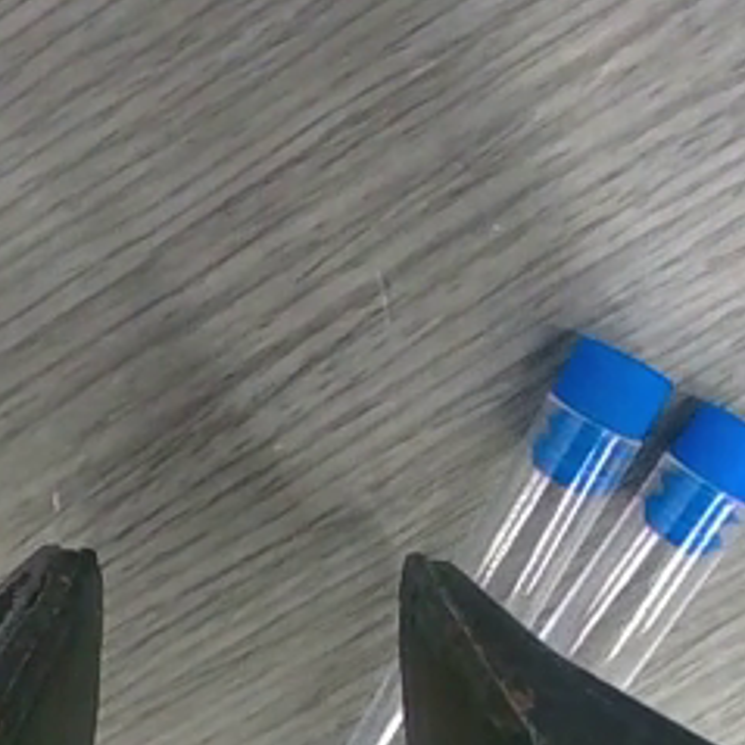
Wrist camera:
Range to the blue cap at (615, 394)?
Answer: 0.145 m.
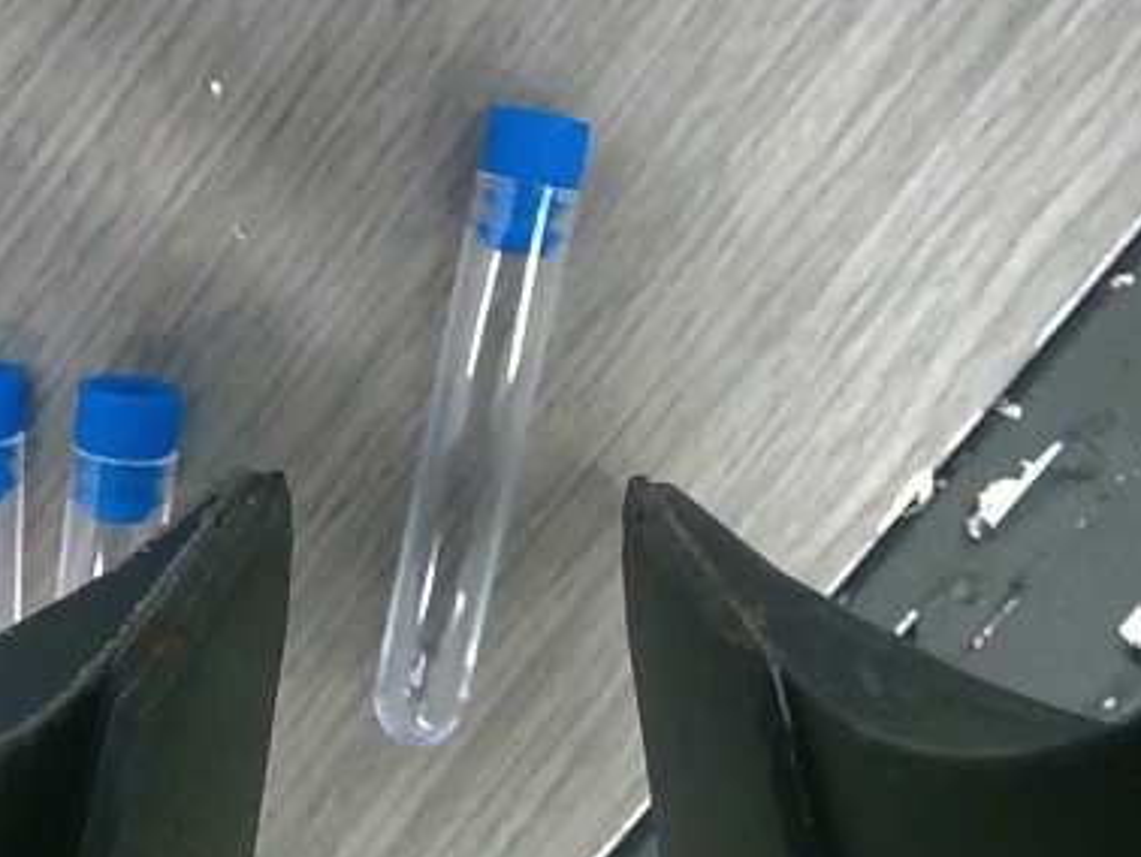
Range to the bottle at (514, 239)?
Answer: 0.147 m.
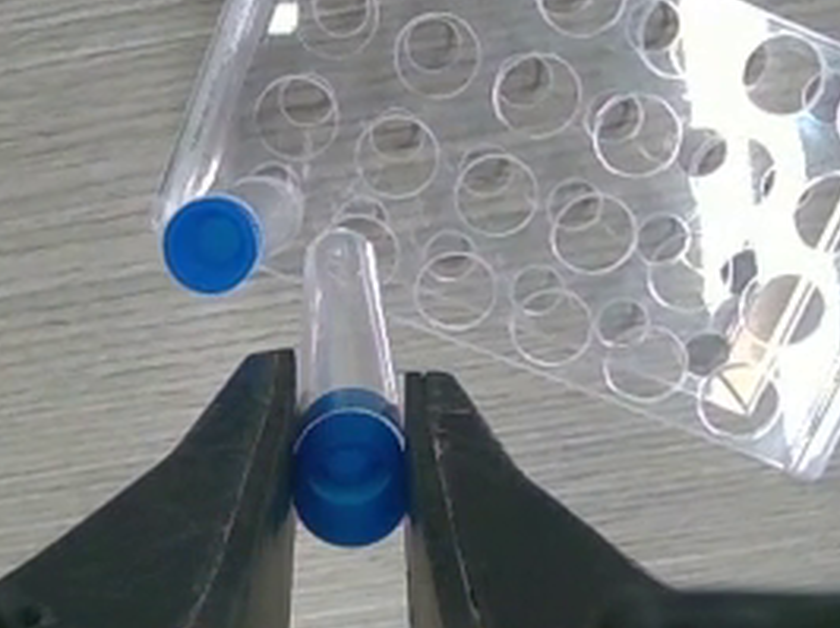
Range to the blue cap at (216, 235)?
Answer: 0.168 m.
